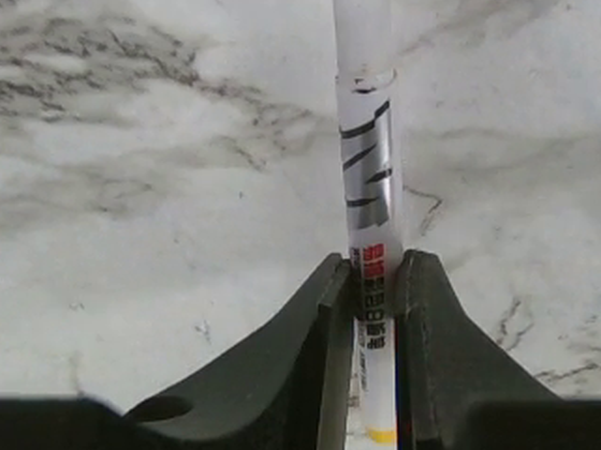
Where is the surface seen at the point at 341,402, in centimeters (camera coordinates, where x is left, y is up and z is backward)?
(-0.7, -2.7, -11.6)

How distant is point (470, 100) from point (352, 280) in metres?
0.049

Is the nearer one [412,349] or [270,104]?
[412,349]

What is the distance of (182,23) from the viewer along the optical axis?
0.154m

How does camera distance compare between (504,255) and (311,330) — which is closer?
(311,330)

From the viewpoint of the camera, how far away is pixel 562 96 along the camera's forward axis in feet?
0.500

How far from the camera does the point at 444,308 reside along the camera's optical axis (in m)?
0.110

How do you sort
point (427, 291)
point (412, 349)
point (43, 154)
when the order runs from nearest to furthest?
point (412, 349) < point (427, 291) < point (43, 154)

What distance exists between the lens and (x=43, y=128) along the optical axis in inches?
6.65

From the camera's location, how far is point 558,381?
0.192 meters

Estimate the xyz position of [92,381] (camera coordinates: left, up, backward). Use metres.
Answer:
(0.053, -0.041, -0.205)

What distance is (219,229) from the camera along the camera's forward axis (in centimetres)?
17.8

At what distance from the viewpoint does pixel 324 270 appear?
0.133 metres

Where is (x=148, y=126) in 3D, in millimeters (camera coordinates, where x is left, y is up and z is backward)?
(33, 22, -166)

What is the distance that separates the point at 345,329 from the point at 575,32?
79mm

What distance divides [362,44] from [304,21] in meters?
0.048

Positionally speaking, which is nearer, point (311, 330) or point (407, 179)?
point (311, 330)

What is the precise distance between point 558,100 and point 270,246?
0.246 ft

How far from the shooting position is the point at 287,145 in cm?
16.5

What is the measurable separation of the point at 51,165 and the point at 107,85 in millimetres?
25

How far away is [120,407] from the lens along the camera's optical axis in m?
0.209

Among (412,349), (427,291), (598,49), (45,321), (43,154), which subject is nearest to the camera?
(412,349)

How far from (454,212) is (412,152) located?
1.8 cm
